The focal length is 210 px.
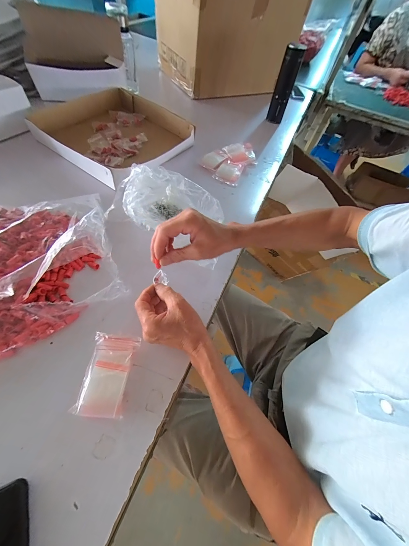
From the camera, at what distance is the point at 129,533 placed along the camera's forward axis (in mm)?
768

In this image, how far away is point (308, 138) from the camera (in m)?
1.459

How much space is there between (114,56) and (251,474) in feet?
4.058

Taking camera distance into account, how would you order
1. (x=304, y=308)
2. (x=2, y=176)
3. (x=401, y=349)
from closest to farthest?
1. (x=401, y=349)
2. (x=2, y=176)
3. (x=304, y=308)

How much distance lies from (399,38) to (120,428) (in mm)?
2652

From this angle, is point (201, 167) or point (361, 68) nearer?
point (201, 167)

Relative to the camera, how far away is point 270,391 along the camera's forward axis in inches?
16.36

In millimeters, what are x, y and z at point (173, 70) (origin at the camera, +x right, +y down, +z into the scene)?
(-143, -940, 956)

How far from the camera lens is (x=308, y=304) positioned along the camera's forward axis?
4.413 ft

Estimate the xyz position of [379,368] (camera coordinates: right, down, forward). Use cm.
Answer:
(18.6, 10.2, 22.5)

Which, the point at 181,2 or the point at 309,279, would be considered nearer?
the point at 181,2

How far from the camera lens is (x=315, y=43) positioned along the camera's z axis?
4.619 ft

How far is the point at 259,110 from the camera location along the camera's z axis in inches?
38.72

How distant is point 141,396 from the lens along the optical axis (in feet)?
1.043

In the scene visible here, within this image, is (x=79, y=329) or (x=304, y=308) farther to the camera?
(x=304, y=308)

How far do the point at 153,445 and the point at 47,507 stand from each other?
0.126 m

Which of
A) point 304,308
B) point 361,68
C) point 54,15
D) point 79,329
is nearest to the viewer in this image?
point 79,329

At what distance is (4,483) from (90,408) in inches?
4.22

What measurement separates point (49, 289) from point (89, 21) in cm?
92.8

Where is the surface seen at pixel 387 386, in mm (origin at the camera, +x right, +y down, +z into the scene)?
(176, 110, 204)

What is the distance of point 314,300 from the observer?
53.15 inches

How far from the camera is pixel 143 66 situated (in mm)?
1322

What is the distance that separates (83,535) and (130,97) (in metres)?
1.056
